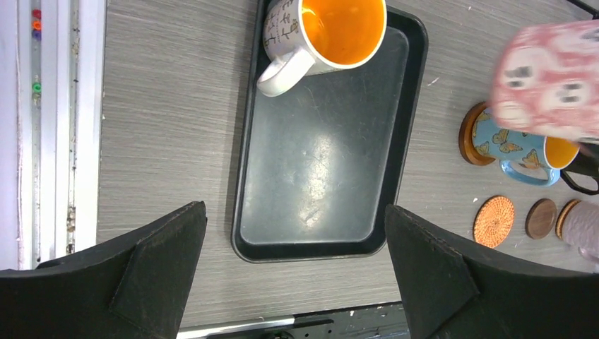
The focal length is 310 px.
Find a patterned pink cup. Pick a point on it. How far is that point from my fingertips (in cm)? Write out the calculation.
Where the fingertips would meet: at (294, 208), depth ≈ 14.9 cm
Patterned pink cup: at (545, 81), depth ≈ 22.8 cm
Ahead = object depth − fingertip depth = 22.8 − 14.9 = 7.9 cm
Right of the fingertips ≈ 18.9 cm
Down from the fingertips ≈ -8.6 cm
Distance = √(ahead² + right² + down²) = √(7.9² + 18.9² + (-8.6)²) = 22.2 cm
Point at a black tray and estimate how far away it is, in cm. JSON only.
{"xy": [325, 139], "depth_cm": 41.5}
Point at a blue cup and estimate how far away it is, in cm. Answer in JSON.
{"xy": [543, 153], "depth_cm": 40.4}
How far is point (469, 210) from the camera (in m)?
0.557
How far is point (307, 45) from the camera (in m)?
0.257
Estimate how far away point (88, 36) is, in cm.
30.1
